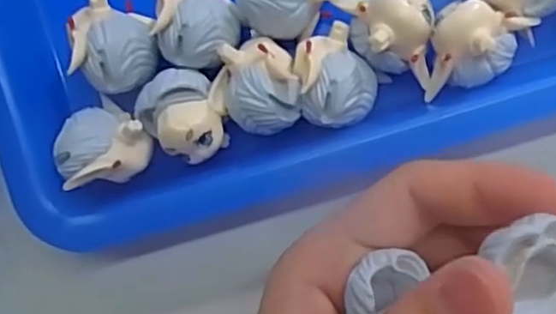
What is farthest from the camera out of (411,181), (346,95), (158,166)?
(158,166)

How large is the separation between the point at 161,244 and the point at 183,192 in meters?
0.02

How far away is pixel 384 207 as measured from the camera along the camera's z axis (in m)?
0.16

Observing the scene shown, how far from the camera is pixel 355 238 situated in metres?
0.16

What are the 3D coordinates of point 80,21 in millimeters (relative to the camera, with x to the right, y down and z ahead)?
(-59, -40, 197)

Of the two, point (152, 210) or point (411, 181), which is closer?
point (411, 181)

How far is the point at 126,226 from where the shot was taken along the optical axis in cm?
20.6

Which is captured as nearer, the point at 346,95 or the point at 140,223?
the point at 346,95

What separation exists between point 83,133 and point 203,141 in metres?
0.04

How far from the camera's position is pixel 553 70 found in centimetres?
19.3

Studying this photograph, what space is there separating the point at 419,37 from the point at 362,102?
0.080 feet

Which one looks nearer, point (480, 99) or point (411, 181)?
point (411, 181)

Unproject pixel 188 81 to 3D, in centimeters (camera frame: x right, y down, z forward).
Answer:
(-2.6, -2.2, 19.2)

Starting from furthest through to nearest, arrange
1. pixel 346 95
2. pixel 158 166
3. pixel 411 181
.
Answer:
1. pixel 158 166
2. pixel 346 95
3. pixel 411 181

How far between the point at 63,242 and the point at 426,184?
0.368ft

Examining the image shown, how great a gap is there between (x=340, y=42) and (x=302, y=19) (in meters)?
0.01

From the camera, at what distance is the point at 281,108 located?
0.616ft

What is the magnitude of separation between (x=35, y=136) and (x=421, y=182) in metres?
0.12

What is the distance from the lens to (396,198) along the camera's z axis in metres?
0.16

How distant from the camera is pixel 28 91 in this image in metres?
0.20

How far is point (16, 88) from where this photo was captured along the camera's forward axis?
0.20 meters

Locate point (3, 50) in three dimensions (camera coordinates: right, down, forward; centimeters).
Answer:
(-8.2, -3.2, 20.0)

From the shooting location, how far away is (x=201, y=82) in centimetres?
19.3
